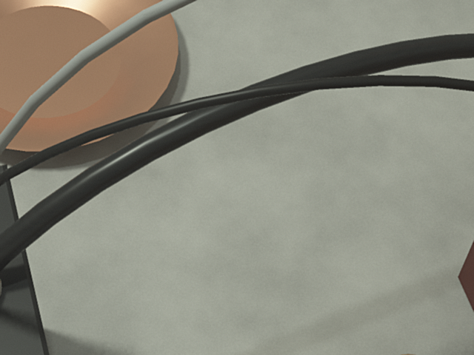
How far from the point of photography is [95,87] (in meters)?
0.689

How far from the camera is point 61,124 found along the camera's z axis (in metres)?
0.666

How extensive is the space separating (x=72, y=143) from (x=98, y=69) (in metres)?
0.342

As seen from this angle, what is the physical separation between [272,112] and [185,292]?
0.441ft

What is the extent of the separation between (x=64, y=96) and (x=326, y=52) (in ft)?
0.541

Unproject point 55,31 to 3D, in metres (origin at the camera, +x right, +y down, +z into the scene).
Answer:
(-0.112, -0.090, 0.712)

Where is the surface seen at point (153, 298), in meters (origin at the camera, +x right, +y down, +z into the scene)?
(-0.044, 0.064, 0.615)

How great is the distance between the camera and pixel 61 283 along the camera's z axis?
0.616m

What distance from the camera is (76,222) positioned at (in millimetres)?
639

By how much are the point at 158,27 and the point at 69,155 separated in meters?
0.100

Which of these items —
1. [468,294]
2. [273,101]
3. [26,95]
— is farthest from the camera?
[26,95]

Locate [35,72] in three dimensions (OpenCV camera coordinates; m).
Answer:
(-0.121, -0.063, 0.693)

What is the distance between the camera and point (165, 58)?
27.10 inches

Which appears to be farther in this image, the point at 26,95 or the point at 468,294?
the point at 26,95

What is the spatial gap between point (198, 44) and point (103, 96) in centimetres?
7.4

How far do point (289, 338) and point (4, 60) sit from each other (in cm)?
24.7

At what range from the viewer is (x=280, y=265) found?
0.631 metres

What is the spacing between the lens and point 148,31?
0.705 m

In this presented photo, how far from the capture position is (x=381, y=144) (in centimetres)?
68.3

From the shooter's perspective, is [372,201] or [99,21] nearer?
[372,201]

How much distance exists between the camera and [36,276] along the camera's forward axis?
61.8cm

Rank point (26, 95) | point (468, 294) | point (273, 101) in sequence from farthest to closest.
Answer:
point (26, 95), point (468, 294), point (273, 101)
